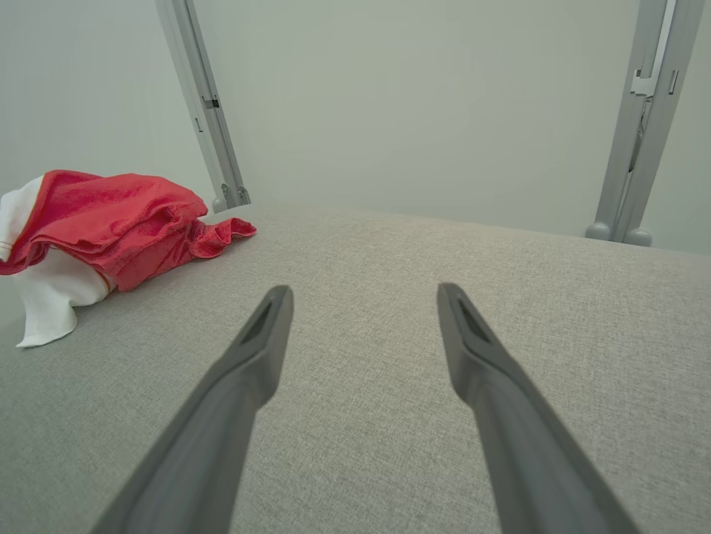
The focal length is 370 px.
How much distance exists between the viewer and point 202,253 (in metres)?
0.439

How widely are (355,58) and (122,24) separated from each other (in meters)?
0.498

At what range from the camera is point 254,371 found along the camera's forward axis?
3.22 inches

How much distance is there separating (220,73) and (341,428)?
1.043 metres

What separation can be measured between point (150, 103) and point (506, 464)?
998 millimetres

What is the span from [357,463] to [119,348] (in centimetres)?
24.7

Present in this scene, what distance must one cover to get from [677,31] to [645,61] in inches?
1.99

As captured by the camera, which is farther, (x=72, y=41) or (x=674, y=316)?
(x=72, y=41)

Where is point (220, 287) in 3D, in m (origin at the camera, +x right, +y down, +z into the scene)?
(-0.142, 0.022, 0.385)

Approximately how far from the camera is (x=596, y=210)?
26.65 inches

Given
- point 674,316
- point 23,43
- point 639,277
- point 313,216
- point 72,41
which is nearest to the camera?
point 674,316

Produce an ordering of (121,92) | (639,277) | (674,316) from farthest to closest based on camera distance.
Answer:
1. (121,92)
2. (639,277)
3. (674,316)

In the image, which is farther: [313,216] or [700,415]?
[313,216]

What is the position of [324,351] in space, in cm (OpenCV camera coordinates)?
(-2.3, 6.6, 28.4)

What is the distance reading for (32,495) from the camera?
23.6 cm

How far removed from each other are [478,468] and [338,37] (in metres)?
0.831

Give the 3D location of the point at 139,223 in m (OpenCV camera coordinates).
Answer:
(-0.225, -0.045, 0.378)

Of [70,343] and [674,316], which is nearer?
[674,316]

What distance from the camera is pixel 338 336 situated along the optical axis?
29.6 centimetres

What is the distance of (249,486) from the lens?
210 millimetres

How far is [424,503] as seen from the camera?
187 millimetres

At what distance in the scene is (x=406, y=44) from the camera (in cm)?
70.7

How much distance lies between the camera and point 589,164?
647 millimetres
